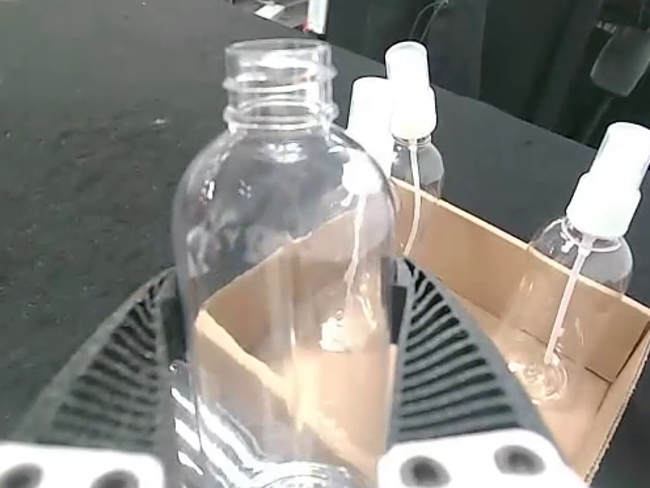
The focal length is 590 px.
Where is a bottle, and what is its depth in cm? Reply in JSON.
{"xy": [286, 214], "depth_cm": 12.9}
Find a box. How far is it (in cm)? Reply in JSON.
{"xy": [475, 259], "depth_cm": 32.7}
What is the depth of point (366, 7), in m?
0.656
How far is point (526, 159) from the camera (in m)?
0.432
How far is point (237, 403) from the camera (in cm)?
14.1
